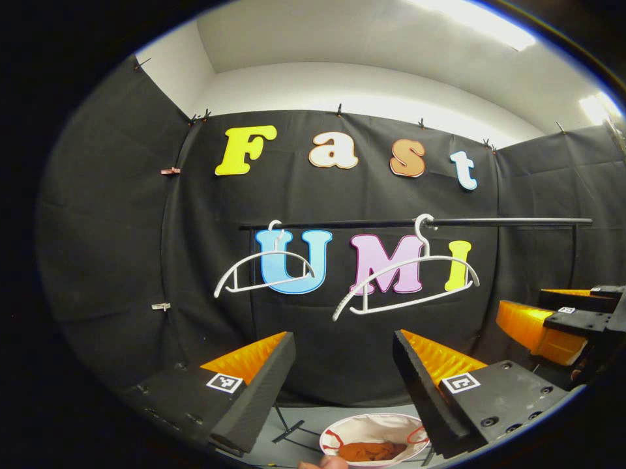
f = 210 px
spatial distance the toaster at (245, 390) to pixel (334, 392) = no toaster visible
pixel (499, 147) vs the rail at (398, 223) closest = the rail at (398, 223)
